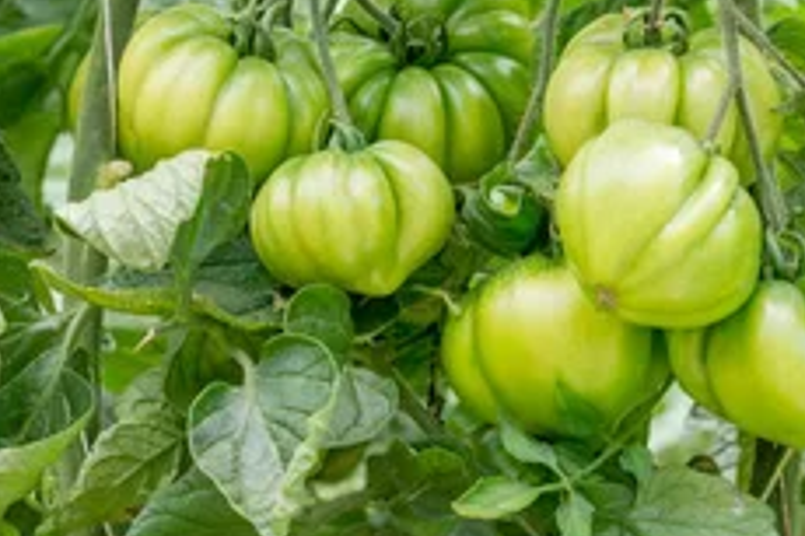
What is the distance between the camera and the large green tomato @ (659,89)?
A. 2.8 feet
B. 4.3 feet
-> B
Camera-to-cluster of green tomatoes @ (603,208) range?
A. 6.7 feet
B. 4.1 feet
-> B
